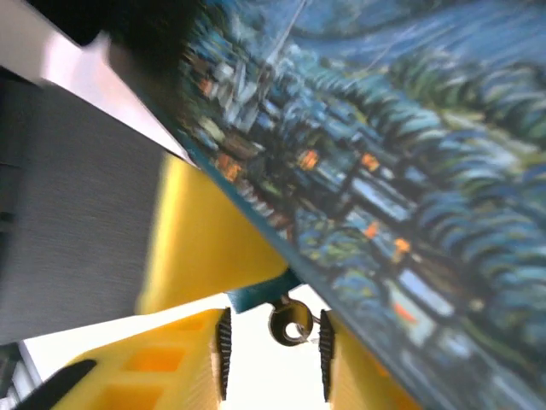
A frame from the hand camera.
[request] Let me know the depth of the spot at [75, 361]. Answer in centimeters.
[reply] Looks like 6.4 centimeters.
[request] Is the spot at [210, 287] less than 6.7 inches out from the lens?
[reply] yes
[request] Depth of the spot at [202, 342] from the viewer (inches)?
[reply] About 2.8 inches from the camera.
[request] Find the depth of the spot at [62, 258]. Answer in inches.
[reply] That's 2.7 inches.
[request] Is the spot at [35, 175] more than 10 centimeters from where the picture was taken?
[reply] no
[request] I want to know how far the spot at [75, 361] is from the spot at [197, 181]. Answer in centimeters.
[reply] My estimate is 4.2 centimeters.
